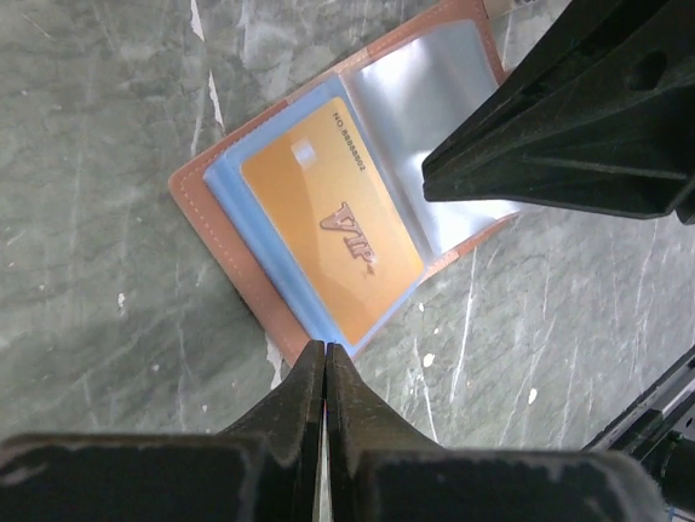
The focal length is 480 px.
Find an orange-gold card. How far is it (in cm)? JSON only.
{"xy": [316, 182], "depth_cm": 18.0}
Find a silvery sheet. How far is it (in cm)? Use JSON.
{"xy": [419, 91], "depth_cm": 21.7}
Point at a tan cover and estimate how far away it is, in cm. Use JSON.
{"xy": [193, 196], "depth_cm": 16.3}
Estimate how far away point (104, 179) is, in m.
0.148
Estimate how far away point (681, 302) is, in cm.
44.0
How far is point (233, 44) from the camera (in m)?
0.166
